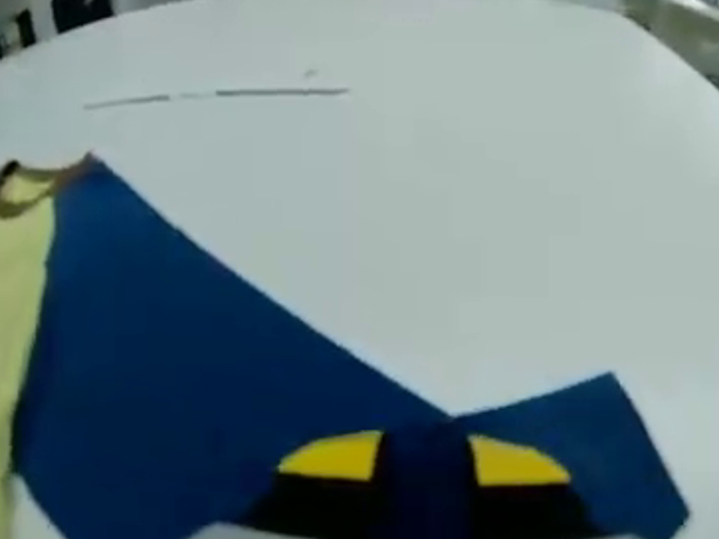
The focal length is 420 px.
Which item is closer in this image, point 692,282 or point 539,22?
point 692,282

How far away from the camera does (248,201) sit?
8.75 inches

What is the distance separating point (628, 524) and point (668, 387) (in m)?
0.059

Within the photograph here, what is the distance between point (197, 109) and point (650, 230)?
0.341 m

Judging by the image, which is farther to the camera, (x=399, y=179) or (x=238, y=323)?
(x=399, y=179)

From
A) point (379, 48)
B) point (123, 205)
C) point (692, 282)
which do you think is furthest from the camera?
point (379, 48)

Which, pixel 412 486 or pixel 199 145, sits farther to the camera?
pixel 199 145

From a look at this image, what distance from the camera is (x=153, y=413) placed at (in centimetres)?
13.7

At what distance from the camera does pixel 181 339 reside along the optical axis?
0.160m

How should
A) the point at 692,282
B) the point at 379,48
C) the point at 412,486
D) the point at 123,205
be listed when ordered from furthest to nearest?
the point at 379,48 > the point at 123,205 > the point at 692,282 > the point at 412,486

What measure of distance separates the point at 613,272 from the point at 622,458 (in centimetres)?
9.1

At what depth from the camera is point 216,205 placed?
0.222m

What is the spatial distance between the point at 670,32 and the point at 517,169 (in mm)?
2853

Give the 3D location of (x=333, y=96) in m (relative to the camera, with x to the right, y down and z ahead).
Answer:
(-0.023, -0.136, 0.308)

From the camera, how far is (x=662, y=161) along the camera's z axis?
0.227m

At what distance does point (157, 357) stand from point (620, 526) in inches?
6.97

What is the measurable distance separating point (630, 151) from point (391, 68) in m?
0.219

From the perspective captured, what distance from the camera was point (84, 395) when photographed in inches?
5.50

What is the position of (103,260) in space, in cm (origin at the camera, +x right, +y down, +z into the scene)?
(-13.7, -0.2, 19.2)

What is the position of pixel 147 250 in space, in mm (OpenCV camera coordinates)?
(-110, -8, 196)

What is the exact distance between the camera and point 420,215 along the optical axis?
0.665 ft

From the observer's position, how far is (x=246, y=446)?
12.9 cm

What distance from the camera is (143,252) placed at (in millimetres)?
195
